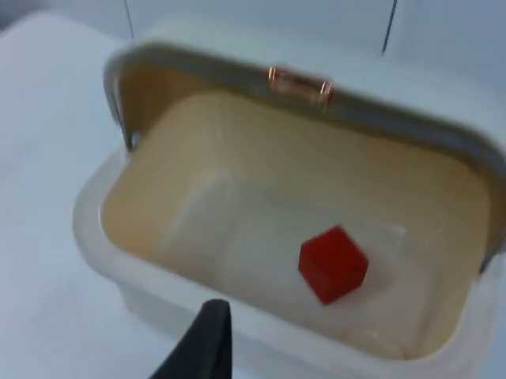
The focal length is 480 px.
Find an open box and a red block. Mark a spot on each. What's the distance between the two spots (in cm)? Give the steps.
Open box: pixel (143, 269), depth ≈ 38.3 cm
Red block: pixel (333, 262), depth ≈ 47.1 cm
Gap in the image plane ≈ 16.5 cm
Depth gap = 47.1 - 38.3 = 8.8 cm
Straight-line distance = √(gap in the image plane² + depth gap²) = √(16.5² + 8.8²) = 18.7 cm
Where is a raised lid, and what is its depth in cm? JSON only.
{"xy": [316, 103], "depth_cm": 31.7}
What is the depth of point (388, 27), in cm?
51.8
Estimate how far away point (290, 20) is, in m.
0.588
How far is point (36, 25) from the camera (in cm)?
85.6
